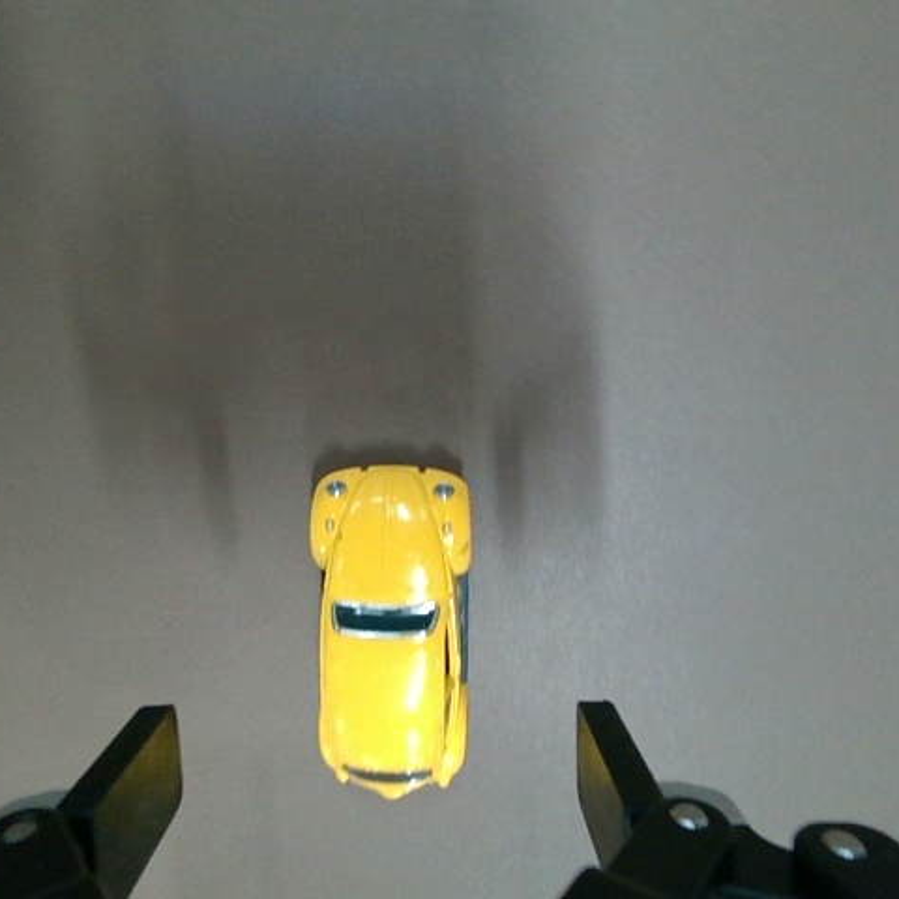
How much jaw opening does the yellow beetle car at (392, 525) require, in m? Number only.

0.041

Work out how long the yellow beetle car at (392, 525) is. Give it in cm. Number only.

9.5

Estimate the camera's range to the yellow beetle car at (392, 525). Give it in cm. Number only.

19.2

